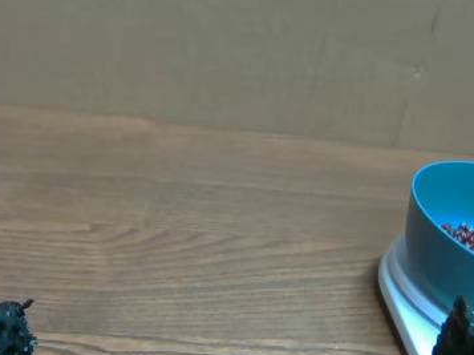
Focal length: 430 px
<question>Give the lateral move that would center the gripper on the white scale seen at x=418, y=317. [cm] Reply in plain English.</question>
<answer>That's 13 cm right.</answer>
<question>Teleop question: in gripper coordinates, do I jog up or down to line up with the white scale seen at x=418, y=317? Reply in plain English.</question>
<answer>Shift down.</answer>
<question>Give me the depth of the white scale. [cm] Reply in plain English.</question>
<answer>It's about 31 cm away.</answer>
